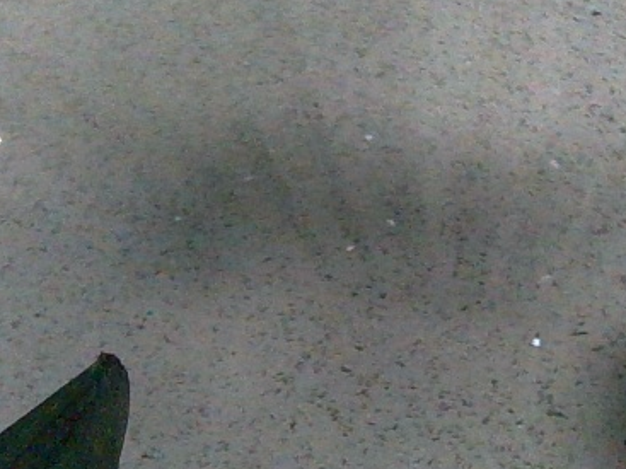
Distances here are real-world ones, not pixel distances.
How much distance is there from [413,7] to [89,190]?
0.176 m

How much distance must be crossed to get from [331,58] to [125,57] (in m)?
0.108

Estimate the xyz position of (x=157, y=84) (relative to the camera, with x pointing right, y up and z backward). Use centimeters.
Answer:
(-7.6, 7.4, -33.9)

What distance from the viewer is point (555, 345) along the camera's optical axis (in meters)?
0.253

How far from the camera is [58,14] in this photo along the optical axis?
37.3 cm

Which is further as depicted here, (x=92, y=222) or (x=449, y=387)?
(x=92, y=222)

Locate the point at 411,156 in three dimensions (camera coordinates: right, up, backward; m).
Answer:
(0.043, 0.034, -0.295)

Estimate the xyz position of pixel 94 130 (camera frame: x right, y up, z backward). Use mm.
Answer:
(-106, 51, -336)

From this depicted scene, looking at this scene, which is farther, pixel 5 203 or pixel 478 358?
pixel 5 203

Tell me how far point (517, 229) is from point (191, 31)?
0.192m

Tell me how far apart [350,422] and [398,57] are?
0.166 meters

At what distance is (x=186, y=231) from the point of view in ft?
0.994

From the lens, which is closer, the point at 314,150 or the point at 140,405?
the point at 140,405

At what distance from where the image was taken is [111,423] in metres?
0.096

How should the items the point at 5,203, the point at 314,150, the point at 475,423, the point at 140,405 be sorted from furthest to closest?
the point at 5,203 > the point at 314,150 > the point at 140,405 > the point at 475,423

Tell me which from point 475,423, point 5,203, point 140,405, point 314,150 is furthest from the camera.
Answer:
point 5,203

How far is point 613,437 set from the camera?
0.240 m

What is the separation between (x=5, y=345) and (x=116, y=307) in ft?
0.169

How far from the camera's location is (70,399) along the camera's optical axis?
0.088m

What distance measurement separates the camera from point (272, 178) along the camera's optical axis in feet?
1.001

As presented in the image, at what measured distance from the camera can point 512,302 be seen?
0.860 feet

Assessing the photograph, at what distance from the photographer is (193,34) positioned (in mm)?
347
